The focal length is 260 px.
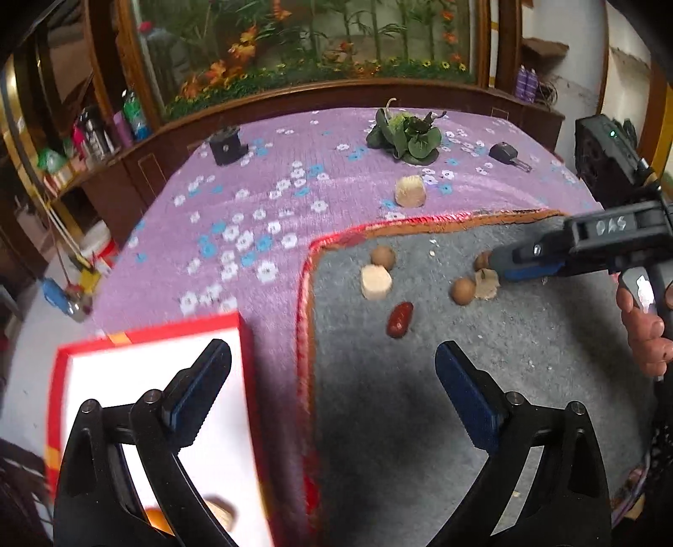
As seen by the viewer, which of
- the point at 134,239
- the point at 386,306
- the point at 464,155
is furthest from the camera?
the point at 464,155

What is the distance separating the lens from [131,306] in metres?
0.241

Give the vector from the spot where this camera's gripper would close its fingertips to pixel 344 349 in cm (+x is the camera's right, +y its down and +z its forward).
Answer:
(0.9, 2.1, 6.1)

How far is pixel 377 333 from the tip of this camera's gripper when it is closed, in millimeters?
76

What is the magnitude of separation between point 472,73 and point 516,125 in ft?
1.298

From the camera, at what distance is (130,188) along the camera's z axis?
1.051 meters

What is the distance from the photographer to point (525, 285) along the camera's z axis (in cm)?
20.9

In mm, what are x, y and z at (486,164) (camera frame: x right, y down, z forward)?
(269, -193, 367)

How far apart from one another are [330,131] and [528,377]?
0.532m

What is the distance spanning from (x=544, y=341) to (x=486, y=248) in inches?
4.56

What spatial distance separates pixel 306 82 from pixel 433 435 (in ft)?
4.594

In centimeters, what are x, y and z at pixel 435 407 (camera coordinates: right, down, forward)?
(7.2, 9.3, 15.5)

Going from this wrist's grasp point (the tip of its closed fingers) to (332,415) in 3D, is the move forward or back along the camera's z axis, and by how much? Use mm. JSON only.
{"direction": "forward", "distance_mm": 29}

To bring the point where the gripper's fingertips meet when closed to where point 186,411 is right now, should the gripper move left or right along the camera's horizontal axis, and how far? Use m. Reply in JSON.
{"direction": "left", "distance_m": 0.049}

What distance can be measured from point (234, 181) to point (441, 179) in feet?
1.066

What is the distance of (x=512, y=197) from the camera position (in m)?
0.300

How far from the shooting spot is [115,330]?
0.219 metres

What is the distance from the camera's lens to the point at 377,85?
1.002 m

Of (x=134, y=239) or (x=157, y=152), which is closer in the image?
(x=134, y=239)

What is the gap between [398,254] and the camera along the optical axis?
24.3 centimetres

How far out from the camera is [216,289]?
248mm

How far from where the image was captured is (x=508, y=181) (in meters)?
0.333

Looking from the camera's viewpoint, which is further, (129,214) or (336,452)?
(129,214)

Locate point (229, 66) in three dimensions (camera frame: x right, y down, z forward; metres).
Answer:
(-0.502, -1.010, 0.873)

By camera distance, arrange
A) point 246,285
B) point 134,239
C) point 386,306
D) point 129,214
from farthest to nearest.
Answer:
point 129,214 > point 134,239 > point 246,285 > point 386,306

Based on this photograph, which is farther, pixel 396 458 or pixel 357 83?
pixel 357 83

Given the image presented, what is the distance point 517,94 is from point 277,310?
1697 mm
